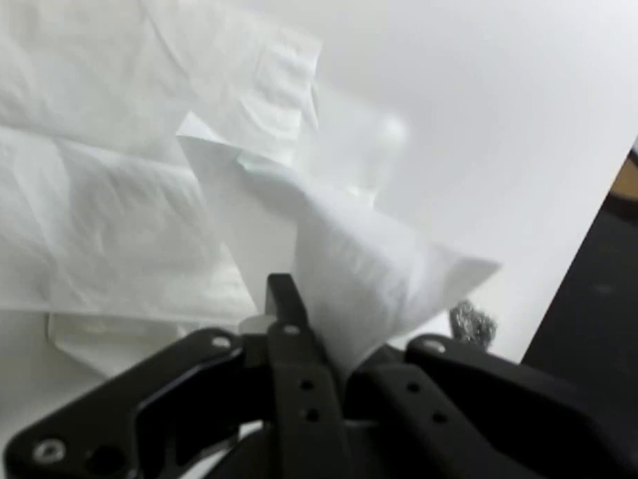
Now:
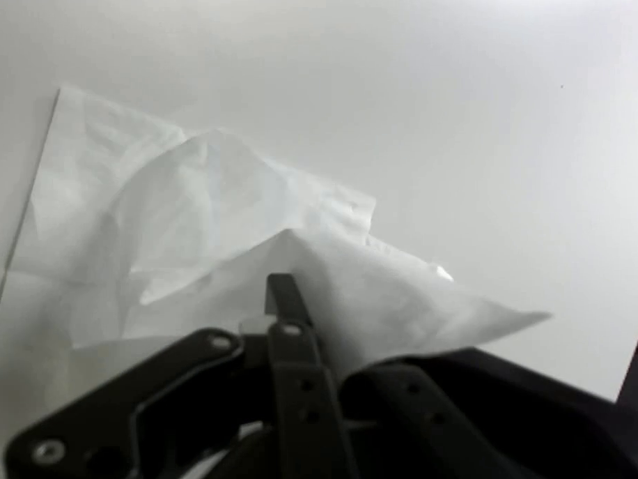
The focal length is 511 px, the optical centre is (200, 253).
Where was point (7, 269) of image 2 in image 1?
out of view
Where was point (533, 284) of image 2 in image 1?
[493, 132]
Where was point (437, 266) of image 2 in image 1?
[389, 113]
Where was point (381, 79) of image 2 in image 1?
out of view
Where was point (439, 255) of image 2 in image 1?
[391, 101]
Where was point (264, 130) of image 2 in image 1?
out of view
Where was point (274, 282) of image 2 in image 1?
on the gripper
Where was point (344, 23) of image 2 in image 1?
out of view
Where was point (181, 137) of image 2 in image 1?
out of view
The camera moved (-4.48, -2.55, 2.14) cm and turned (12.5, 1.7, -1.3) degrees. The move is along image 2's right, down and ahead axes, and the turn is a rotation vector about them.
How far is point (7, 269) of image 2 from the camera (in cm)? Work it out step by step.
Same point in image 1: out of view, so can't triangulate
Estimated depth: about 25.1 cm
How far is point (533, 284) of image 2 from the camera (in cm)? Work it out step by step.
Same point in image 1: (493, 132)
Lens distortion: small
Corrected for the turn = (493, 132) rotated by (-12.5, -1.7, 1.3) degrees = (467, 253)
Shift in x = 467 - 533 = -66 px
Pixels from centre = 467 - 200 = 267 px
Depth = (focal length * move right - pixels from centre * move ahead) / shift = (511 * (-4.48) - 267 * 2.14) / (-66) = (-2289.28 - 571.38) / (-66) = -2860.66 / (-66) = 43.3 cm
